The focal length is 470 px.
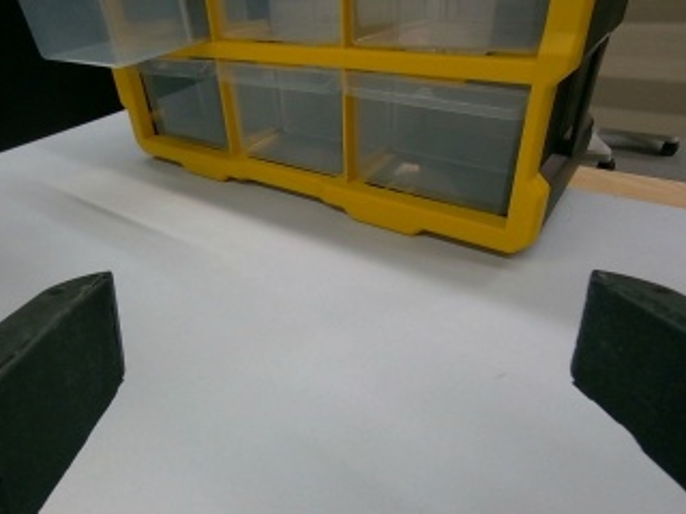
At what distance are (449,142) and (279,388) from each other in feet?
0.606

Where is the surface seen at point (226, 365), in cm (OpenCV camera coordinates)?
(-6.1, 5.6, 23.8)

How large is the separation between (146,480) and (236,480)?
1.51 inches

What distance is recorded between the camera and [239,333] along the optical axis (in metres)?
0.258

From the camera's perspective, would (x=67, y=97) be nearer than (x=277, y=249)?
No

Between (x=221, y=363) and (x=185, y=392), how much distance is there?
24 mm

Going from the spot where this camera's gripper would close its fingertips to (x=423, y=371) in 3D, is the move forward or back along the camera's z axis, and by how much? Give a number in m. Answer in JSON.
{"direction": "forward", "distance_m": 0.119}

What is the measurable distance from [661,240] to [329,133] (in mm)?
233

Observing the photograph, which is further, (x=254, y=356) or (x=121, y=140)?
(x=121, y=140)

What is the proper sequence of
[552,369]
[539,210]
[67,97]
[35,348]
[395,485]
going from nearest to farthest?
1. [35,348]
2. [395,485]
3. [552,369]
4. [539,210]
5. [67,97]

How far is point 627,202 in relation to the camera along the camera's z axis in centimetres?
36.4

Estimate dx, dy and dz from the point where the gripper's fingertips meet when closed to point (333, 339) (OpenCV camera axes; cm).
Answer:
(-0.5, 3.8, 13.9)

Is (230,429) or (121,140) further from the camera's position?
(121,140)

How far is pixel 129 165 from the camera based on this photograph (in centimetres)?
46.9

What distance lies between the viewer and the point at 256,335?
0.839ft

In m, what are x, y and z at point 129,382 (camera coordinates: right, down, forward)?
(-0.110, 0.064, 0.230)

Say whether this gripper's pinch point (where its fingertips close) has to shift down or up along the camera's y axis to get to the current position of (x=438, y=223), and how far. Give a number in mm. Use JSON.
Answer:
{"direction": "up", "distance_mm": 29}

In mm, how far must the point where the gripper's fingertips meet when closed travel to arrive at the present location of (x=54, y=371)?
64

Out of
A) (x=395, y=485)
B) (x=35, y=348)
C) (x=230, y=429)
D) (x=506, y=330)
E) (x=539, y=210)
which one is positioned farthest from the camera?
(x=539, y=210)

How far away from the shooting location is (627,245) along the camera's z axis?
0.316 m

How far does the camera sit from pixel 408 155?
32.2cm

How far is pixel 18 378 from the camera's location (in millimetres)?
58

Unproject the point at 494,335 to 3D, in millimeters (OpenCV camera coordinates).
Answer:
(78, 41, 250)

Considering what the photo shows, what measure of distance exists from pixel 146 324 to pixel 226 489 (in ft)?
0.396

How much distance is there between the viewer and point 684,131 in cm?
121.9

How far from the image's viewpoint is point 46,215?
0.388 meters

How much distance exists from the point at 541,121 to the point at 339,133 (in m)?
0.140
